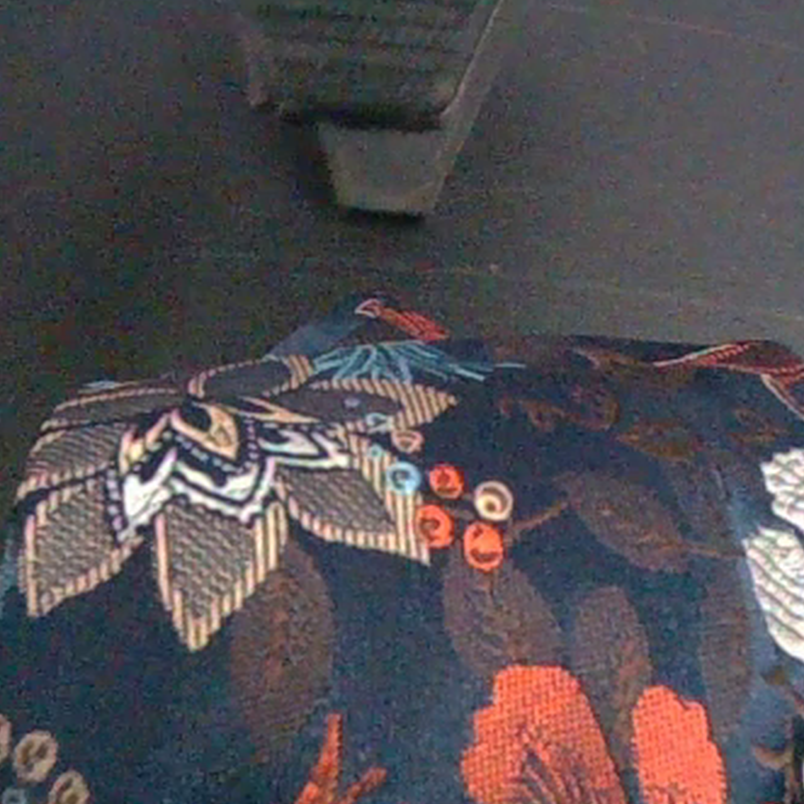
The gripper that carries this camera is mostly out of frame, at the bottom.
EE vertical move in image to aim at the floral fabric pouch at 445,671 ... Up
